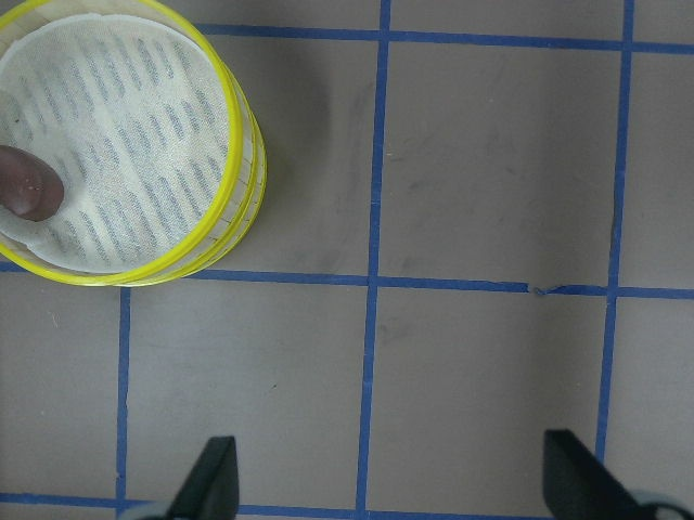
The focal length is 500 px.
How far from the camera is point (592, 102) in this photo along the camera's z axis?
483 millimetres

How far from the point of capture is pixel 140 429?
50.1 cm

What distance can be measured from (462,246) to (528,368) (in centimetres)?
13.9

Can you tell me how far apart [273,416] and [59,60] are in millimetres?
366

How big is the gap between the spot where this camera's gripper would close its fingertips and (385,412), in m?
0.353

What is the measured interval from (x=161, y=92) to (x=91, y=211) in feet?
0.363

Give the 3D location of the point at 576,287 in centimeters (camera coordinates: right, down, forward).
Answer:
(21.8, 3.0, 49.1)

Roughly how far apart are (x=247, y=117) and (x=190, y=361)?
0.249 m

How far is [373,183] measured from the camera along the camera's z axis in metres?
0.488

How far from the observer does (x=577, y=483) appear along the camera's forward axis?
12.3 cm

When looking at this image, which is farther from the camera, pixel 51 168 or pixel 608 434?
pixel 608 434

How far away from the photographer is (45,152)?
400 mm

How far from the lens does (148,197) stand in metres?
0.401

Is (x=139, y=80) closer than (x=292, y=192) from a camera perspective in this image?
Yes

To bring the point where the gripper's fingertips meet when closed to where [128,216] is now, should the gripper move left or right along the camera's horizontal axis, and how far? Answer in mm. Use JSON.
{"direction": "left", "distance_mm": 191}

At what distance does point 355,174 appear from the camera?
0.488 metres

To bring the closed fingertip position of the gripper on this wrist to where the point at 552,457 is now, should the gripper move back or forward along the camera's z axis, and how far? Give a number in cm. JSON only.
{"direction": "back", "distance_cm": 2.1}

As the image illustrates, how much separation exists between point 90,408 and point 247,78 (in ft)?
1.190

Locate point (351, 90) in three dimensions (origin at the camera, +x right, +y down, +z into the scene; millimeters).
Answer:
(-2, -161, 483)

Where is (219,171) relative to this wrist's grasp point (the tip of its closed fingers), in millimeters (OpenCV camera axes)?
(-117, -128, 239)

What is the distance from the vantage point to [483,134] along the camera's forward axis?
48.5cm

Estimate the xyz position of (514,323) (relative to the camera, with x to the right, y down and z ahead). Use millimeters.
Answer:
(159, 66, 494)

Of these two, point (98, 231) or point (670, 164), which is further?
point (670, 164)

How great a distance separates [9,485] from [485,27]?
0.658 metres

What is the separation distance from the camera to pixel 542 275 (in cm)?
49.1
